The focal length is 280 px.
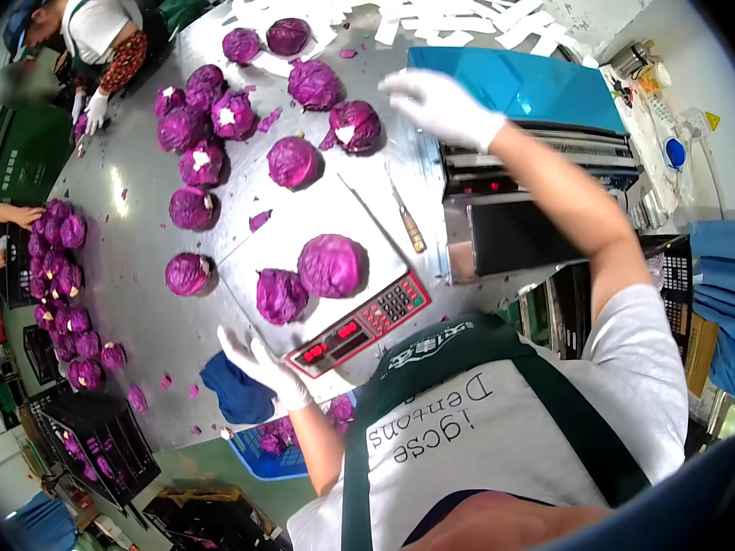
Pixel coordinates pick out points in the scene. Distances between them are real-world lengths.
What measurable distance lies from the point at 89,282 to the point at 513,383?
1.20 metres

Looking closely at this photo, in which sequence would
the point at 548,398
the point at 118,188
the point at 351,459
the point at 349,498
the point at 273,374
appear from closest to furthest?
the point at 548,398 < the point at 349,498 < the point at 351,459 < the point at 273,374 < the point at 118,188

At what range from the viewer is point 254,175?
0.58 m

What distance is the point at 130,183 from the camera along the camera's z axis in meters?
0.58

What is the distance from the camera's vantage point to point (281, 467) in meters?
0.97

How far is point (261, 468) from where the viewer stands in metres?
0.97

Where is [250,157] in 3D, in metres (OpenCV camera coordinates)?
(-0.270, -0.277, 0.578)

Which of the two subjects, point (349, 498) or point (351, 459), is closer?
point (349, 498)

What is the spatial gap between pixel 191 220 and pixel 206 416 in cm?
54.0

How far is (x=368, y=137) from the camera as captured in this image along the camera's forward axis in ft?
1.61

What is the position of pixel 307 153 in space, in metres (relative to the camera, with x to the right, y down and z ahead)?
(-0.114, -0.236, 0.502)

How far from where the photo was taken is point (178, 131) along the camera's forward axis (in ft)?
1.44

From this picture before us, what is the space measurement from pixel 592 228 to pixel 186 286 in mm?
707

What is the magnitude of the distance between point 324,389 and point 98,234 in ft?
2.87

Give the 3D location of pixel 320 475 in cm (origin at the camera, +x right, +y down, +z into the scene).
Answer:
(-7.3, 32.9, 37.5)

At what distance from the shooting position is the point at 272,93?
56.2 centimetres

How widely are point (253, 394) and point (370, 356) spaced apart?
283 millimetres

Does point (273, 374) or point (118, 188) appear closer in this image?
point (273, 374)

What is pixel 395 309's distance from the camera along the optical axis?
0.54 m

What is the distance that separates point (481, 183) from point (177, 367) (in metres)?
0.85

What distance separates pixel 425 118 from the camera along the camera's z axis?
0.893 ft

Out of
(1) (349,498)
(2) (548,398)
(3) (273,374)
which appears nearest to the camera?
(2) (548,398)

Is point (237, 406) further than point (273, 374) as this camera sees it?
Yes
